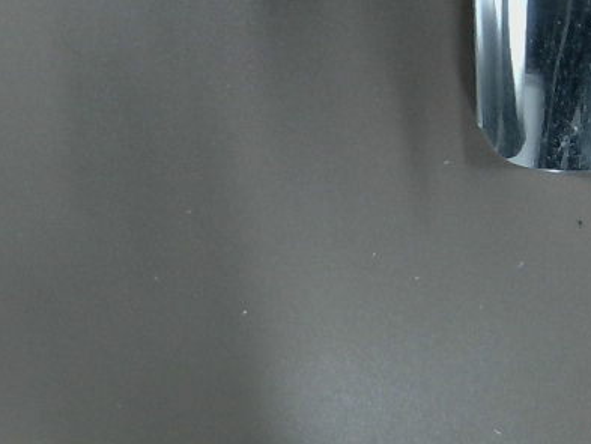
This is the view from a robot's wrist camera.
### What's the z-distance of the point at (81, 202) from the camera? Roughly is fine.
27 cm

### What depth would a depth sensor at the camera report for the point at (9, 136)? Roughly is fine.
27 cm

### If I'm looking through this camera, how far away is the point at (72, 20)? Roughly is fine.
26 cm

